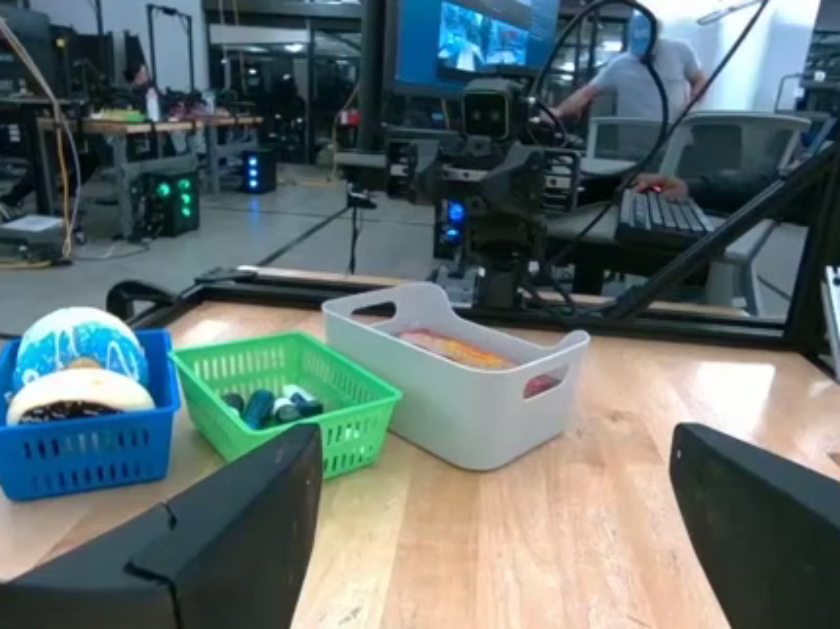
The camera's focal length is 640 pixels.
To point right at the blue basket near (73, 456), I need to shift 23.0 centimetres to the left and 14.3 centimetres down.
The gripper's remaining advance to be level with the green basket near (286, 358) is 39.5 centimetres.
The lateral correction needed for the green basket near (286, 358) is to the left.
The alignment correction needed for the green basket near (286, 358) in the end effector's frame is 13.8 centimetres to the left and 14.5 centimetres down.
